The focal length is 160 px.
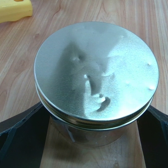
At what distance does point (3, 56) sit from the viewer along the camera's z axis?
19.4 cm

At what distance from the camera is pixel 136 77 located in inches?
3.83

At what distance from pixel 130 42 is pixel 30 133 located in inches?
3.57

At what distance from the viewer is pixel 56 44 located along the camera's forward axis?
0.11 metres

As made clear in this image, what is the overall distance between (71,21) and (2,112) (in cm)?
14.7

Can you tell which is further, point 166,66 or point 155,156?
point 166,66

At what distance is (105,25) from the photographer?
0.402ft

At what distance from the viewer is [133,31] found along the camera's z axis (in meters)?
0.22

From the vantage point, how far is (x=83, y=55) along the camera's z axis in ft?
0.35

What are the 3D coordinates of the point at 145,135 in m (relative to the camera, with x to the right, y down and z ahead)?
(0.047, 0.039, 0.119)

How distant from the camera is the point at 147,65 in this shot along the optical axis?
10.2 centimetres

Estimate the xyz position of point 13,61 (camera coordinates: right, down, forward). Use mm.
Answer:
(-81, -25, 190)

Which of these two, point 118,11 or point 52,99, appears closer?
point 52,99

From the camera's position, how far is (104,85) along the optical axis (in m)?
0.09

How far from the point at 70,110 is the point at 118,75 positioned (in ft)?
0.12

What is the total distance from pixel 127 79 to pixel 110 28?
47 millimetres

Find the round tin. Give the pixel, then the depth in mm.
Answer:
[96, 73], 99 mm
